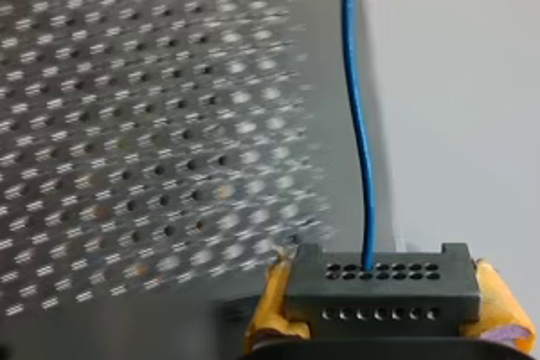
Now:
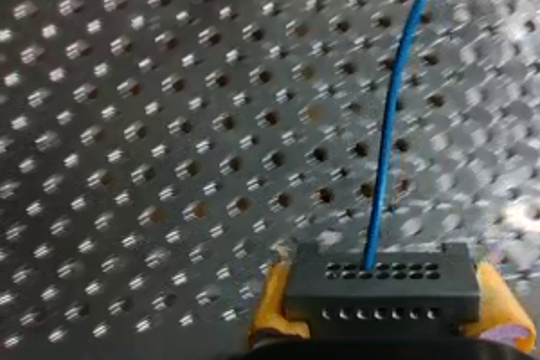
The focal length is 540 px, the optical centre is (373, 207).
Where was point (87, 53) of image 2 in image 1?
out of view
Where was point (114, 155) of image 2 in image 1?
out of view
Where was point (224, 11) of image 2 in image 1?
out of view
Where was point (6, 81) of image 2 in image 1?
out of view
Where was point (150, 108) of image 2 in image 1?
out of view
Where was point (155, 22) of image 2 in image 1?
out of view
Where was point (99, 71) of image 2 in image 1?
out of view
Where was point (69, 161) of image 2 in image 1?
out of view
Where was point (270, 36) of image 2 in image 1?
out of view
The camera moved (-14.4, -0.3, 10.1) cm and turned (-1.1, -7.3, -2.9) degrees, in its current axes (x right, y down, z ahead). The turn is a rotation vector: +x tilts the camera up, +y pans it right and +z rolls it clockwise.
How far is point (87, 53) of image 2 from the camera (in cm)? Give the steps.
Match in image 1: out of view, so can't triangulate
Estimated depth ≈ 24.9 cm
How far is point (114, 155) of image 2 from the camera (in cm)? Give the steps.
Match in image 1: out of view, so can't triangulate
Estimated depth ≈ 25.1 cm
